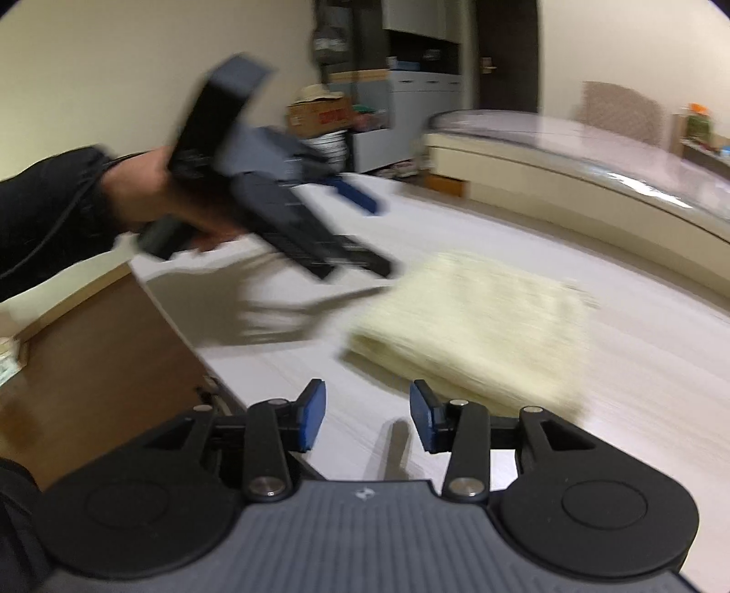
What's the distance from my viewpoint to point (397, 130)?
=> Estimated at 242 centimetres.
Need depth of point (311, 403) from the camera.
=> It's about 10 centimetres away.
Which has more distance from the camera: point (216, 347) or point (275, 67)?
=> The more distant is point (275, 67).
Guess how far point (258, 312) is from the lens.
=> Roughly 23 centimetres from the viewpoint.
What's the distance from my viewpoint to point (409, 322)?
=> Roughly 18 centimetres from the viewpoint.
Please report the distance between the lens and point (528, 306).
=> Its depth is about 19 centimetres.
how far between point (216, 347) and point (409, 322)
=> ~12 centimetres
